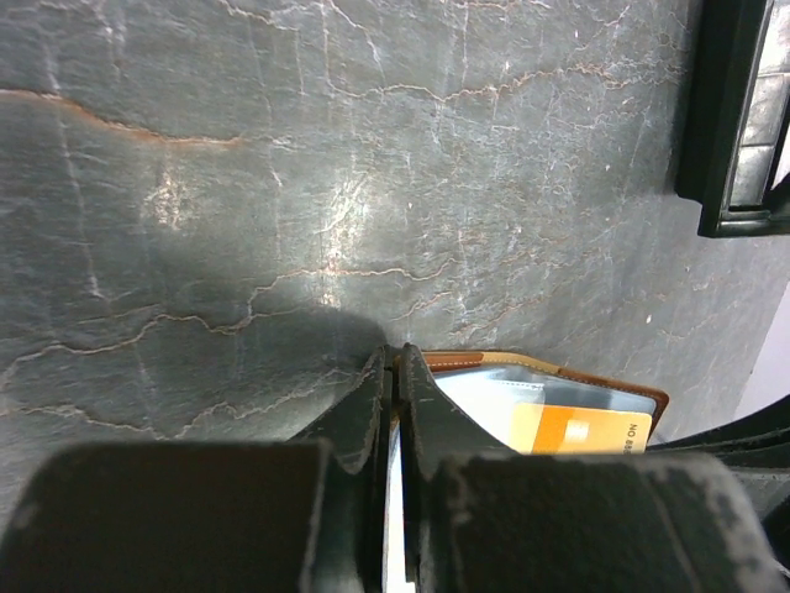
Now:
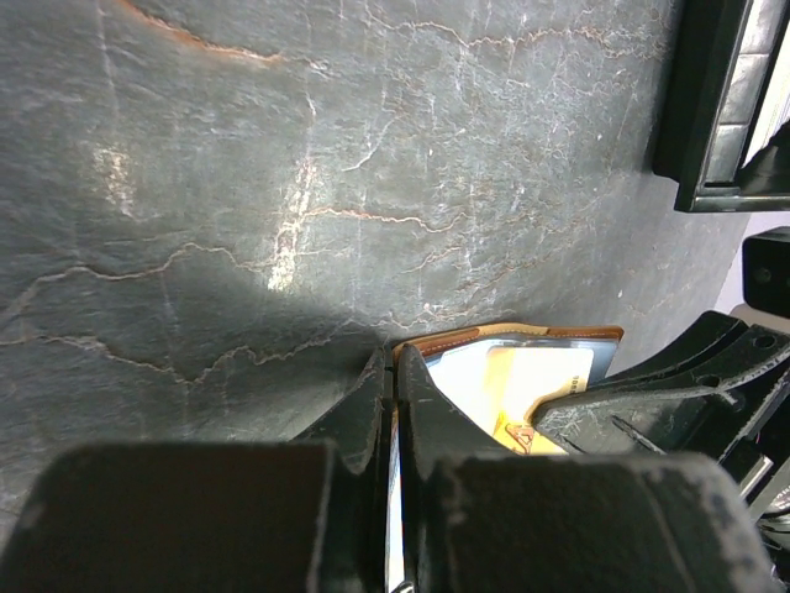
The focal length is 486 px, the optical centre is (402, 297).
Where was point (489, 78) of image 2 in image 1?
[471, 127]
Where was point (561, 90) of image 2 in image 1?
[556, 128]
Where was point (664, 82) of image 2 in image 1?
[683, 103]
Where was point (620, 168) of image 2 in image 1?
[636, 195]
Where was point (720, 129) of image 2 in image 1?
[743, 151]
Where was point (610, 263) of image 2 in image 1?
[633, 290]
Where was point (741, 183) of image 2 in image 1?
[771, 206]
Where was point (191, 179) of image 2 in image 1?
[159, 258]
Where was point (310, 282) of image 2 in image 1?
[287, 339]
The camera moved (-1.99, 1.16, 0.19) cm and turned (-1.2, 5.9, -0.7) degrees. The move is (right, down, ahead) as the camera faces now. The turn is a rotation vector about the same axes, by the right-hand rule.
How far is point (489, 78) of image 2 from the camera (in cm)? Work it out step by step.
Match in image 1: (471, 127)
Lens distortion: small
Without the rotation = (471, 127) rotated by (1.2, -5.9, 0.7) degrees = (423, 118)
Disparity in x = 423 - 489 = -66 px
Pixels from centre = 423 - 402 = 21 px
Depth = (focal length * move right - pixels from centre * move ahead) / disparity = (486 * (-1.99) - 21 * 0.19) / (-66) = (-967.14 - 3.99) / (-66) = -971.13 / (-66) = 14.7 cm
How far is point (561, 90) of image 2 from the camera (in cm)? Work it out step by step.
Match in image 1: (556, 128)
Lens distortion: small
Without the rotation = (556, 128) rotated by (1.2, -5.9, 0.7) degrees = (505, 123)
Disparity in x = 505 - 561 = -56 px
Pixels from centre = 505 - 402 = 103 px
Depth = (focal length * move right - pixels from centre * move ahead) / disparity = (486 * (-1.99) - 103 * 0.19) / (-56) = (-967.14 - 19.57) / (-56) = -986.71 / (-56) = 17.6 cm
